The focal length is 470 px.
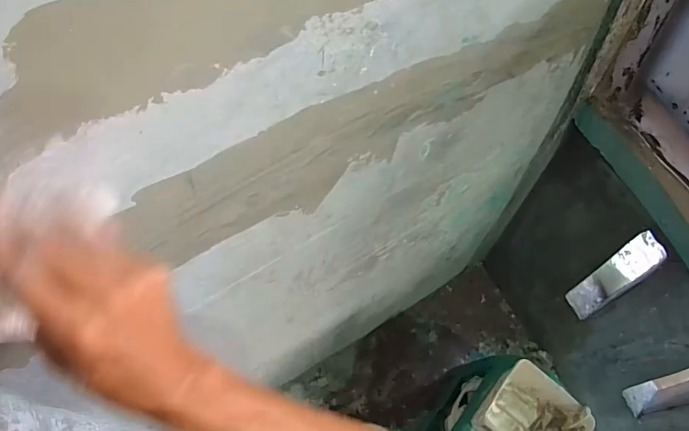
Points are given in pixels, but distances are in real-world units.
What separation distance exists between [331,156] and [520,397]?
78.4 cm

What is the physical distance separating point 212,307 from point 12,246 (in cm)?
45.9

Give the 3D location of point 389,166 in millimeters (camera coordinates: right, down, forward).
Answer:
(64, -69, 648)

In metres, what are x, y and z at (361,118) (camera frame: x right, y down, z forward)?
(0.021, -0.108, 0.513)

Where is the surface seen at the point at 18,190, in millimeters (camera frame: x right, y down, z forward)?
(-228, -27, 274)

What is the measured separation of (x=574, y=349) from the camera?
132.3 cm

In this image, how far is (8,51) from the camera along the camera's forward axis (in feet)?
0.698

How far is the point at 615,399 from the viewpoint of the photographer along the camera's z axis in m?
1.193

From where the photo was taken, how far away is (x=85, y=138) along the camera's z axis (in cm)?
30.2

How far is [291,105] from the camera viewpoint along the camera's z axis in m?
0.428

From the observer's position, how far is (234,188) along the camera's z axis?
47.1 centimetres

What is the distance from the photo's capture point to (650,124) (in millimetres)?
781

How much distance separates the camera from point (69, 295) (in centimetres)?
21.7

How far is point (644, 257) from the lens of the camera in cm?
127.4
